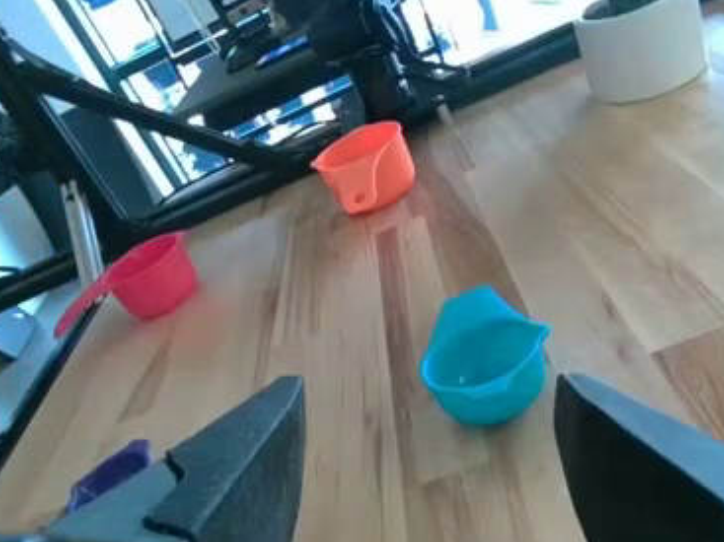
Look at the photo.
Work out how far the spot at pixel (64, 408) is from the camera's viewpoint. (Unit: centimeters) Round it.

Roughly 52 centimeters from the viewpoint.

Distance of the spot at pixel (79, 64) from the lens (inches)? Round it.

The spot at pixel (79, 64) sits about 139 inches away.

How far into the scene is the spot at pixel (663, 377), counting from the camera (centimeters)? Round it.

It's 29 centimeters away.

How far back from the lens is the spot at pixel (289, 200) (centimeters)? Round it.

The spot at pixel (289, 200) sits about 71 centimeters away.

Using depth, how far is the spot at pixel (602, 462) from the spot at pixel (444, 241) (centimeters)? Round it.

Best guess: 40 centimeters.

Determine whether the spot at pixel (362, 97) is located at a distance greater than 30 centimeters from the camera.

yes

